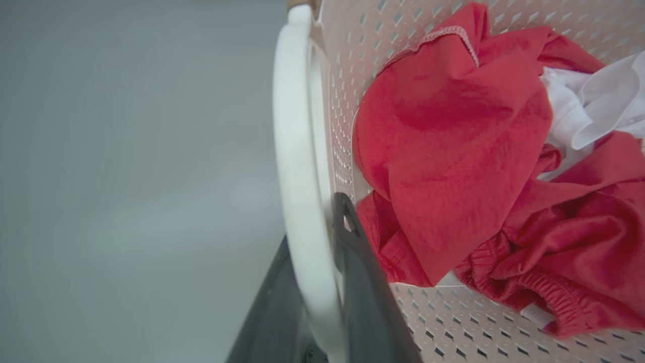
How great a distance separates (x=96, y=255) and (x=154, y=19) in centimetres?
36.4

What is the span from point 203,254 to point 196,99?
8.96 inches

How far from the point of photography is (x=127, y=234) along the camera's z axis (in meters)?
0.351

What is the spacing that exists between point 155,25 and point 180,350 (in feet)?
1.570

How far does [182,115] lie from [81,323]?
1.098 feet

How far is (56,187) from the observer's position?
352mm

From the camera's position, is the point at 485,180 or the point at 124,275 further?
the point at 124,275

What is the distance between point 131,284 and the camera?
0.345 m

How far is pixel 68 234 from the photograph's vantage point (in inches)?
13.67

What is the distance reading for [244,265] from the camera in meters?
0.336

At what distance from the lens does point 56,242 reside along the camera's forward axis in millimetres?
343

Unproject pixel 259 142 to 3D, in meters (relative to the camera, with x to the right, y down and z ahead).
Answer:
(-0.089, -0.070, 0.340)

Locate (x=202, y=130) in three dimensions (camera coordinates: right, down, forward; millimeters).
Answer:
(-176, -92, 357)

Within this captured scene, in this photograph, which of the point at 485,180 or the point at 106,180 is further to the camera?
the point at 106,180

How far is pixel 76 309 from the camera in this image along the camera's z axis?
33.5cm

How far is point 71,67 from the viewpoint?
1.157 feet
